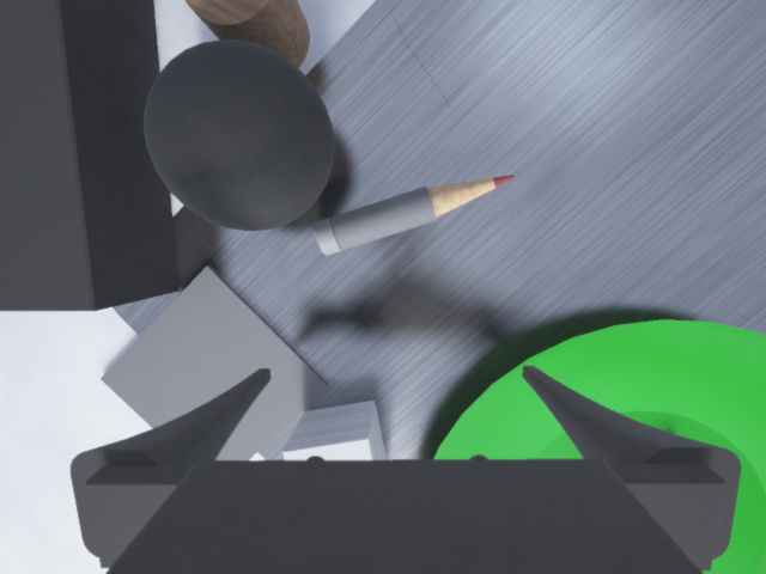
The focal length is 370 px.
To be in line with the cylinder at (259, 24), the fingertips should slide 1.9 inches to the left.
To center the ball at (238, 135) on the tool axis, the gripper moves 1.9 inches to the left and 3.5 inches up.
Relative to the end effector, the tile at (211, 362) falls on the left.
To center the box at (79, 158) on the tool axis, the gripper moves 4.3 inches to the left and 3.4 inches up.
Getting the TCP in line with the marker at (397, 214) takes 0.0 inches to the right and 2.6 inches up.
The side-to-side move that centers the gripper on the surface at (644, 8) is 4.2 inches to the right.
